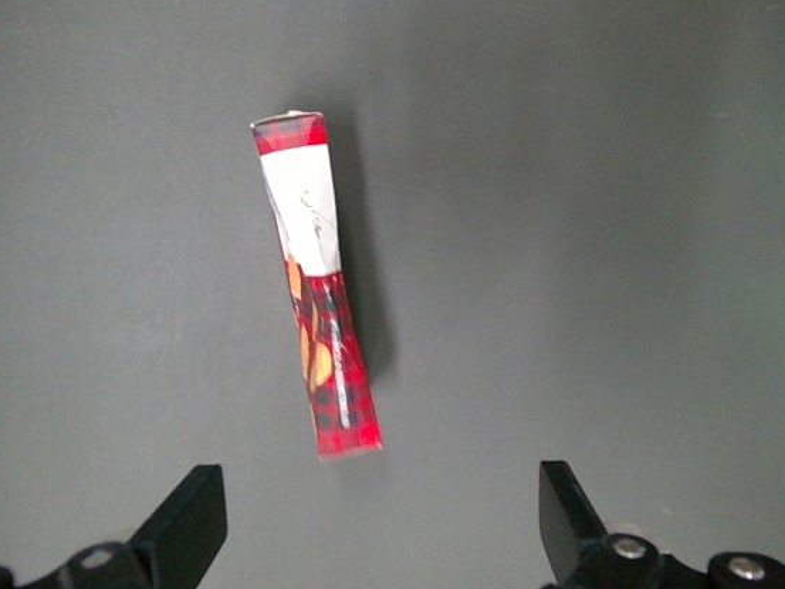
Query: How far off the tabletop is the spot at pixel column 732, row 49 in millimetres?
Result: 0 mm
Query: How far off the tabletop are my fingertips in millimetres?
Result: 281 mm
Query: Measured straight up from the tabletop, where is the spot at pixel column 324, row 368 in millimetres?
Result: 107 mm
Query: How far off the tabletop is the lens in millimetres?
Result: 431 mm
